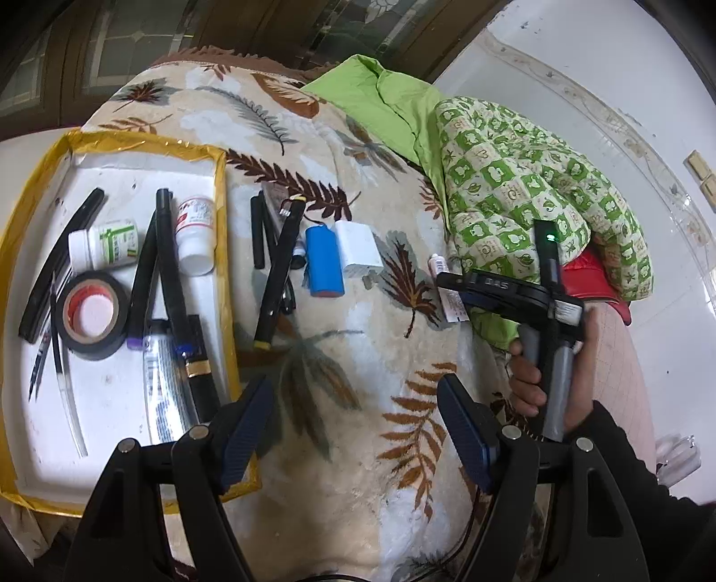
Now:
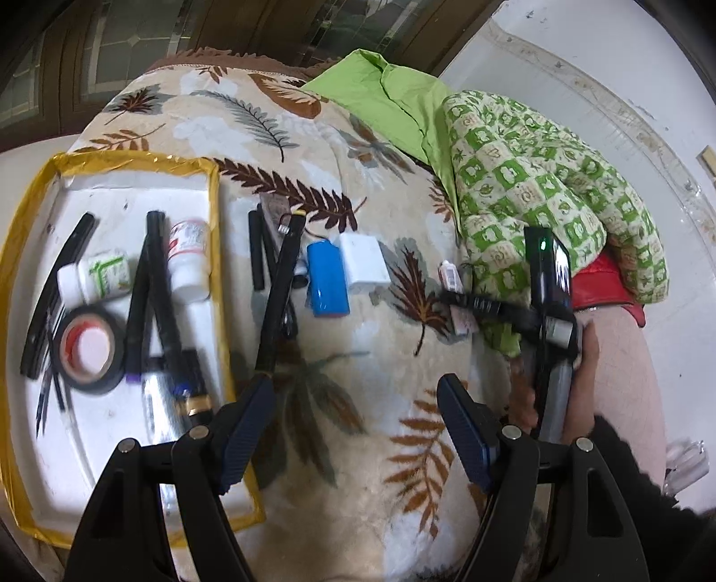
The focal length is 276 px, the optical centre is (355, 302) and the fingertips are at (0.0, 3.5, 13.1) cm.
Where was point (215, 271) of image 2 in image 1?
[221, 245]
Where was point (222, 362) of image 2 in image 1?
[223, 331]
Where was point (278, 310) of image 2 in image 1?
[277, 287]
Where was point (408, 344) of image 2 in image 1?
[399, 327]
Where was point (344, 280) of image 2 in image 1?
[339, 263]
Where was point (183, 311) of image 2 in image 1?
[187, 282]
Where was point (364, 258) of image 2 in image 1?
[359, 245]
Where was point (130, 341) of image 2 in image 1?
[134, 306]
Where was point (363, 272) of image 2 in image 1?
[357, 256]
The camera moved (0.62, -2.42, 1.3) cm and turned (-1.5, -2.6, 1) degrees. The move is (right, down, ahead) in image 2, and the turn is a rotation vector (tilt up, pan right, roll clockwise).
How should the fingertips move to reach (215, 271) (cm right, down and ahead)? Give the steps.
Same point in image 1: (221, 245)
Lens distortion: too large to triangulate
Estimated depth ≈ 17.4 cm
Right of the camera ≈ -9.8 cm
Down from the camera ≈ -2.1 cm
From the fingertips = (right, down, depth) - fingertips = (-9.8, -2.1, 17.4) - (0.0, 3.5, 13.1) = (-9.8, -5.6, 4.3) cm
Between the fingers? no
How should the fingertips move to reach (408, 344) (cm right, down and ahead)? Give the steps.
Same point in image 1: (399, 327)
Lens distortion: small
Corrected for the turn = (399, 327) rotated by (1.5, 2.6, -1) degrees = (412, 319)
Disparity in y = 319 - 344 = -25 px
Pixels from centre = 319 - 302 = 17 px
Depth = (focal length · move down - pixels from centre · move ahead) / disparity = (276 · (-2.42) - 17 · 1.3) / (-25) = (-667.92 - 22.1) / (-25) = -690.02 / (-25) = 27.6 cm
Right of the camera = (x - centre x) · depth / focal length = (408 - 355) · 27.6 / 276 = 5.3 cm
Down from the camera = (y - centre y) · depth / focal length = (344 - 302) · 27.6 / 276 = 4.2 cm
From the fingertips = (right, down, depth) - fingertips = (5.3, 4.2, 27.6) - (0.0, 3.5, 13.1) = (5.3, 0.7, 14.5) cm
Between the fingers? no
